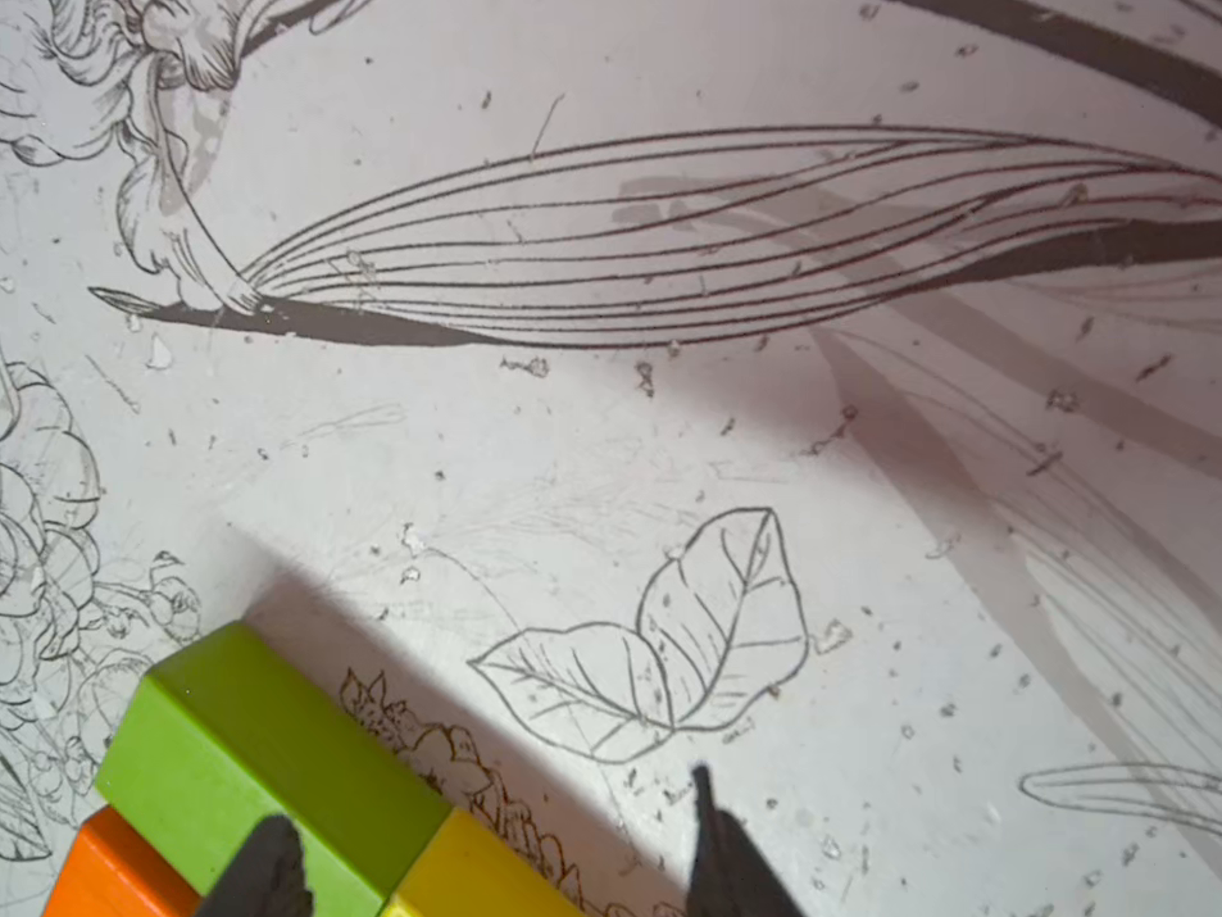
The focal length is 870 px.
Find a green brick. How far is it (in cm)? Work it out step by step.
Pixel: (235, 745)
Edge pixels: (136, 690), (382, 907)
Size in pixels = √((382 - 136)² + (907 - 690)²) = 328 px
True size ≈ 6.0 cm
Distance = focal length · true size / size in pixels = 870 · 6.0 / 328 = 15.9 cm
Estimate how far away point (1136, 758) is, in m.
0.137
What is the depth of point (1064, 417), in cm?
13.7
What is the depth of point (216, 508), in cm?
19.5
